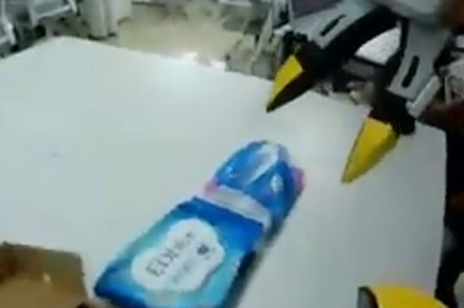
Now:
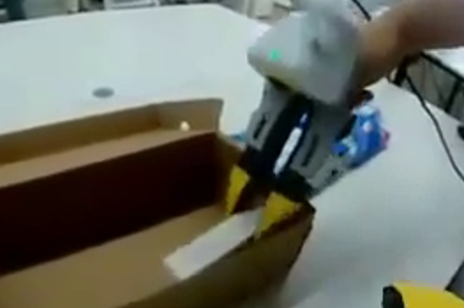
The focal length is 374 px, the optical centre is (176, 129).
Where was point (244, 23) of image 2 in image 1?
[95, 54]
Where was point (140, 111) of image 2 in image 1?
out of view
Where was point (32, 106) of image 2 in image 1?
out of view
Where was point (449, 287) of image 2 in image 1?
out of view
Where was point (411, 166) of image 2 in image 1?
[339, 200]
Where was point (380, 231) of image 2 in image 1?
out of view
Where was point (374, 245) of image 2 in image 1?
out of view
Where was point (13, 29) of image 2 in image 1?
out of view
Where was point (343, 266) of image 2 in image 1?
out of view
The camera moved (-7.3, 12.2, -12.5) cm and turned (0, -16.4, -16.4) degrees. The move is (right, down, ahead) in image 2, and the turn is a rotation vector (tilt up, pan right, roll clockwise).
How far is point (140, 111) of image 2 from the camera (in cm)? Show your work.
In image 1: out of view, so can't triangulate
Depth ≈ 53.6 cm
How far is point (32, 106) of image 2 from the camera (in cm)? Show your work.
In image 1: out of view, so can't triangulate
Depth ≈ 61.1 cm
